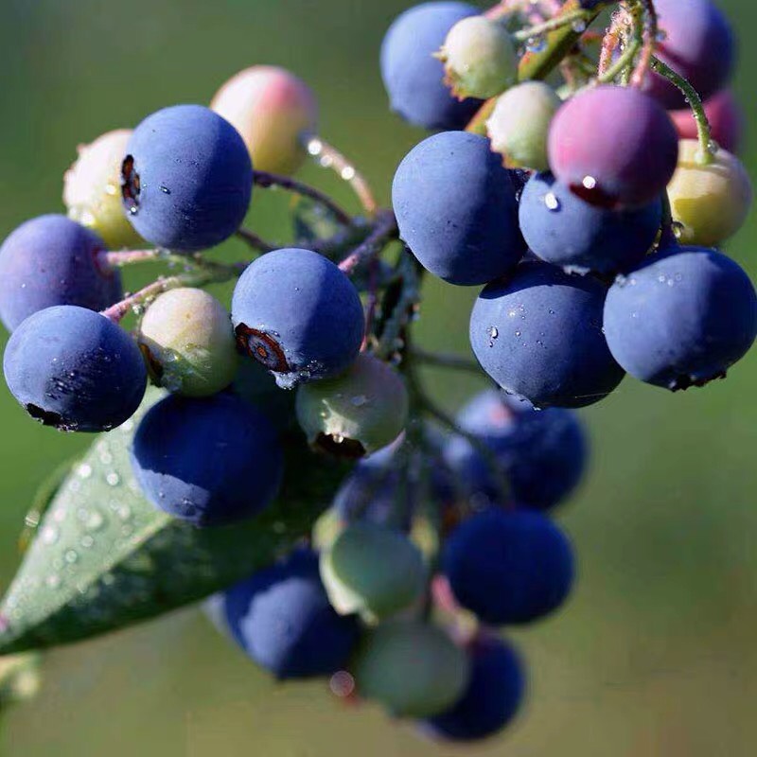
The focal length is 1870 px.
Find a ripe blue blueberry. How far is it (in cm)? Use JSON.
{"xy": [458, 209], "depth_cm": 16.6}
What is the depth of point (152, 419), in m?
0.186
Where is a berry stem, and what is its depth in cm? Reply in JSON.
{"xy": [695, 109], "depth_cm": 16.9}
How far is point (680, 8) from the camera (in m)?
0.198
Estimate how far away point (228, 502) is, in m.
0.188
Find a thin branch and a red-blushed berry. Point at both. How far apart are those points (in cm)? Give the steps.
Thin branch: at (304, 192), depth ~ 19.9 cm
Red-blushed berry: at (613, 147), depth ~ 15.3 cm
Gap in the image plane ~ 2.7 cm
Depth gap = 19.9 - 15.3 = 4.6 cm
Straight-line distance = sqrt(gap in the image plane**2 + depth gap**2) = sqrt(2.7**2 + 4.6**2) = 5.3 cm
